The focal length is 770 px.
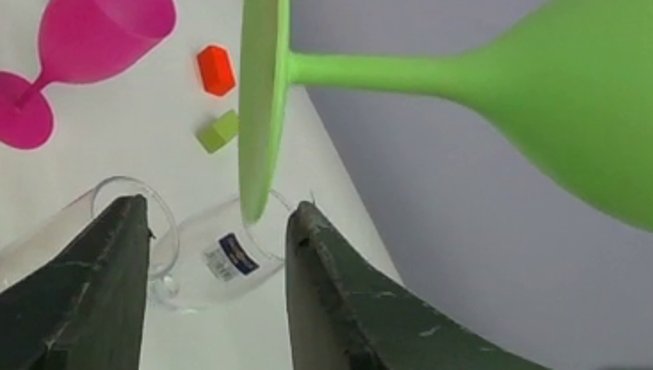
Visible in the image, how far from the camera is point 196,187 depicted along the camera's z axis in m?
0.745

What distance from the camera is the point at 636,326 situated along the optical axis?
893 mm

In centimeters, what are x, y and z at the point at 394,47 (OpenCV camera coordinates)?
(8.4, -18.0, 100.8)

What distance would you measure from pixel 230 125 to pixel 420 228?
33.2cm

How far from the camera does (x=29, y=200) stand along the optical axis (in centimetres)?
57.9

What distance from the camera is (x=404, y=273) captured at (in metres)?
1.032

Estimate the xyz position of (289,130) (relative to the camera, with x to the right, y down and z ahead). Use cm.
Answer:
(-4.8, -6.6, 92.5)

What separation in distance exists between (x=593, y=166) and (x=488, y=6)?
79.1cm

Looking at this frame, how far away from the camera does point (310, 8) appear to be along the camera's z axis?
1.066 metres

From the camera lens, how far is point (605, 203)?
0.647 feet

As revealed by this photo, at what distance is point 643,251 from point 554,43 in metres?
0.758

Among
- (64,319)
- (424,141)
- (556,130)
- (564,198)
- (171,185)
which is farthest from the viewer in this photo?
(424,141)

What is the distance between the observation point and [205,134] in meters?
0.782

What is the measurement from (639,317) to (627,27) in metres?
0.777

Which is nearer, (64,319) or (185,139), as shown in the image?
(64,319)

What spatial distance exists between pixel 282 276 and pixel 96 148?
9.03 inches

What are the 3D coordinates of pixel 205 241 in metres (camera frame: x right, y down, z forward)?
(-0.069, 0.031, 0.431)

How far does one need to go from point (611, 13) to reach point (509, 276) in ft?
2.643

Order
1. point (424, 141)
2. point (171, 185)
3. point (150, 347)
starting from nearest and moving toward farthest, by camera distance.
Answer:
1. point (150, 347)
2. point (171, 185)
3. point (424, 141)

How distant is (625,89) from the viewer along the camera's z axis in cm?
17.9

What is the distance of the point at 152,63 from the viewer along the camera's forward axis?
783 millimetres

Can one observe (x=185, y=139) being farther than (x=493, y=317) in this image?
No

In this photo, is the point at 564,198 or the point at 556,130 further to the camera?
the point at 564,198
